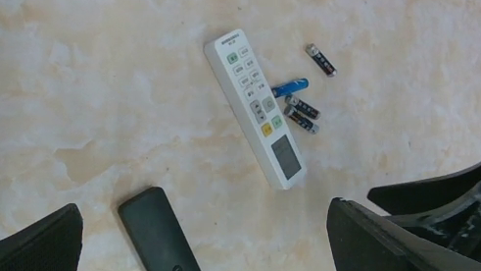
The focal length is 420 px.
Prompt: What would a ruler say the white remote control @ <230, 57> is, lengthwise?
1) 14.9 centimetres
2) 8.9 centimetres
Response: 1)

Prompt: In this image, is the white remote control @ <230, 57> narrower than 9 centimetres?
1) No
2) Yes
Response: 2)

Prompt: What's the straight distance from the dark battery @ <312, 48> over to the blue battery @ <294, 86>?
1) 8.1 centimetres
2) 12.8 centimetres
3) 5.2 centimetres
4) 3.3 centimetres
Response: 3)

